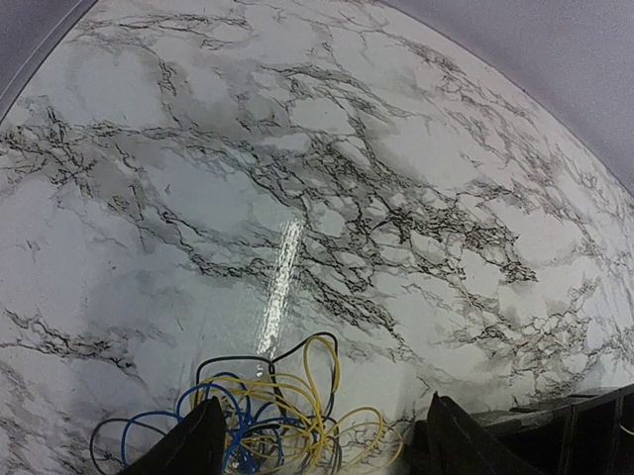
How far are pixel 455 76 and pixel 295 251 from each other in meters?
0.317

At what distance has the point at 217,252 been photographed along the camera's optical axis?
21.6 cm

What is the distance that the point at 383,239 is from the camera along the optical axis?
0.864ft

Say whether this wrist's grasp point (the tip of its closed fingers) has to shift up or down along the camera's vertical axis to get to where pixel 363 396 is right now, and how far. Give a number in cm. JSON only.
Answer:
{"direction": "down", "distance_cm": 5.7}

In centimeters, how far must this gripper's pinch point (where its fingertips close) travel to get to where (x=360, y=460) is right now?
16.1

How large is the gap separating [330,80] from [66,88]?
0.238 m

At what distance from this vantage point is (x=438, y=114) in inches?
13.04

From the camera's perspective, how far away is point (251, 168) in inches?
9.44

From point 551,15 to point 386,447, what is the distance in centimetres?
56.2

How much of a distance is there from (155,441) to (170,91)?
0.257 metres

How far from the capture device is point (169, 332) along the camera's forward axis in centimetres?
19.2

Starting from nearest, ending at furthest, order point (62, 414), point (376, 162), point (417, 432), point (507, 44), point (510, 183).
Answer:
1. point (62, 414)
2. point (417, 432)
3. point (376, 162)
4. point (510, 183)
5. point (507, 44)

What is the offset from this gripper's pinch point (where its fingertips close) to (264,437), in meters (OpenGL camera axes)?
(-0.040, -0.075, -0.100)

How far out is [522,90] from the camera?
43.6cm

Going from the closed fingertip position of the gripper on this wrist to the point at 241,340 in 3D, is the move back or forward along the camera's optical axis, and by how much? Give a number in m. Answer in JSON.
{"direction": "forward", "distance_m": 0.114}

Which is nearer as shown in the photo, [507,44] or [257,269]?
[257,269]

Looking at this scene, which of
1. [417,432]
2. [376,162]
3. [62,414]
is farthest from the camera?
[376,162]

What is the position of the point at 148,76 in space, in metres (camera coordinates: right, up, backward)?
(-0.146, 0.139, -0.228)

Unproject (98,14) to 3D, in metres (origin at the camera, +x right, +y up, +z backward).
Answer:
(-0.221, 0.226, -0.223)

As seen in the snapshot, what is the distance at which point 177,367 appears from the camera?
0.188 metres

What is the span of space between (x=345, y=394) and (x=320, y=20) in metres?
0.364

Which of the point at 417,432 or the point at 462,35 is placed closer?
the point at 417,432

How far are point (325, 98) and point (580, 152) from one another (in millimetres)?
499

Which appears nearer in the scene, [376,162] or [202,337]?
[202,337]

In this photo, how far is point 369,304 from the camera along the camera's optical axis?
0.245 meters

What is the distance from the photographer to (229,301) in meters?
0.211

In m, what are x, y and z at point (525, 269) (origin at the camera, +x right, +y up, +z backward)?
(0.222, -0.028, -0.321)
